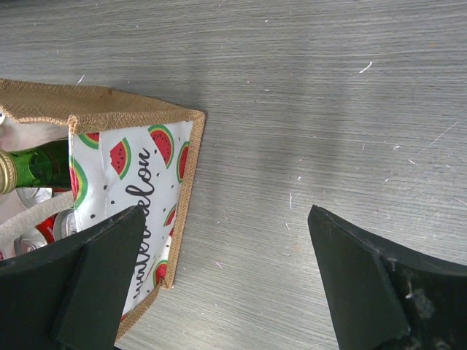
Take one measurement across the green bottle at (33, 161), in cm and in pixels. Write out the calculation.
True size ≈ 2.8 cm
Edge pixels: (33, 147), (35, 187)
Size in the image = √((35 - 33)² + (187 - 147)²) = 40 px
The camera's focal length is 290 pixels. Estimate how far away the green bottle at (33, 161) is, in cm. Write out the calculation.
Distance = focal length · true size / size in the image = 290 · 2.8 / 40 = 20.3 cm
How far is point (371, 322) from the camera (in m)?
0.085
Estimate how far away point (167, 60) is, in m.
0.318
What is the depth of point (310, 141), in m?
0.269
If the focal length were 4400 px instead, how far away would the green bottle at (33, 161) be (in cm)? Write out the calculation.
Distance = focal length · true size / size in the image = 4400 · 2.8 / 40 = 308.0 cm
